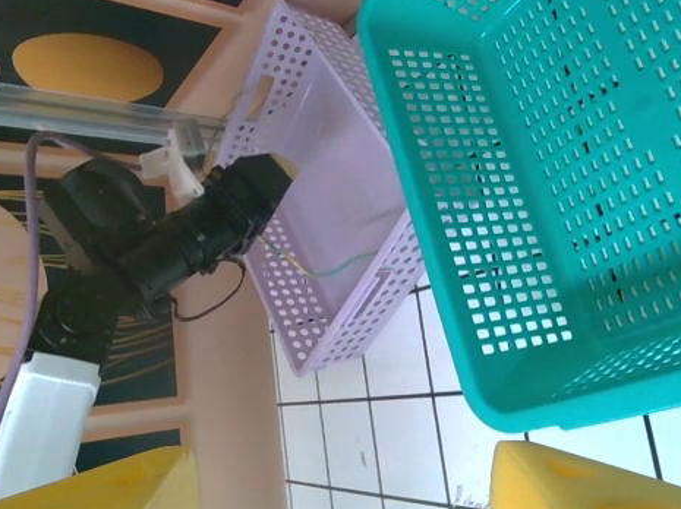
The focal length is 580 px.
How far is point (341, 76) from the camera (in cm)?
53.5
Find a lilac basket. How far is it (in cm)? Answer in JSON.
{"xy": [341, 211], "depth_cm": 65.9}
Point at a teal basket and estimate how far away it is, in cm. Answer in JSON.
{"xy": [583, 65], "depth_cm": 41.2}
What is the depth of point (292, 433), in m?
0.757
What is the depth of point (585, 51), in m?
0.412
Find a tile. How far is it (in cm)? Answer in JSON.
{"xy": [407, 440], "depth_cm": 57.1}
